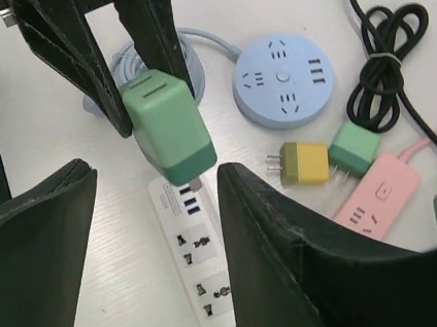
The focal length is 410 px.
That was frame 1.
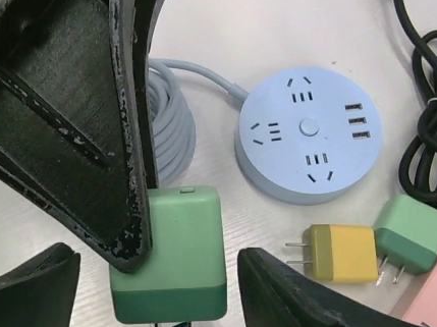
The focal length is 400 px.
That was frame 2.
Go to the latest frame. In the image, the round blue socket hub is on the right.
